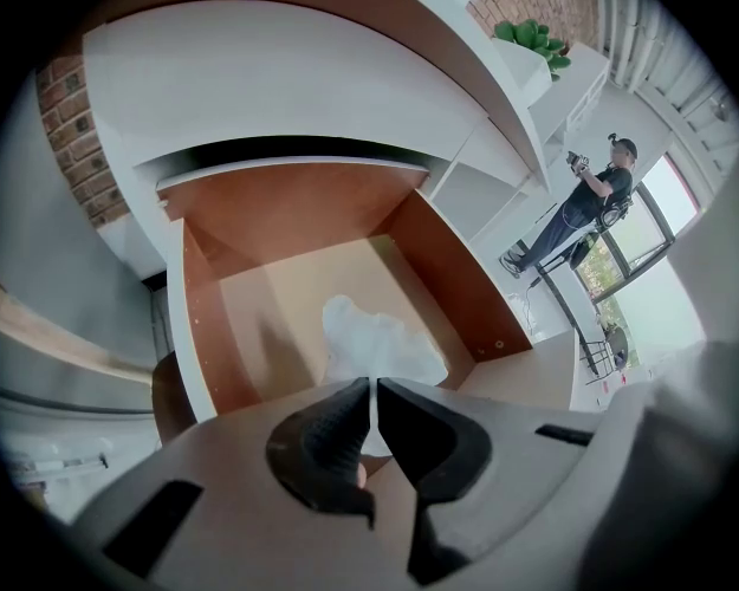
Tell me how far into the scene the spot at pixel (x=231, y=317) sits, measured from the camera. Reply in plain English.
Maybe 172 mm.
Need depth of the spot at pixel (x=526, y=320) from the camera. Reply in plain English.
About 1234 mm.
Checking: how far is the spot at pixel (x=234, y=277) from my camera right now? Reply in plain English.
Depth: 190 mm.
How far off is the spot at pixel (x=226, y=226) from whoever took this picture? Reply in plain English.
Estimated at 133 mm.
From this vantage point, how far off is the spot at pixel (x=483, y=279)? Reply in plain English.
Maybe 208 mm.
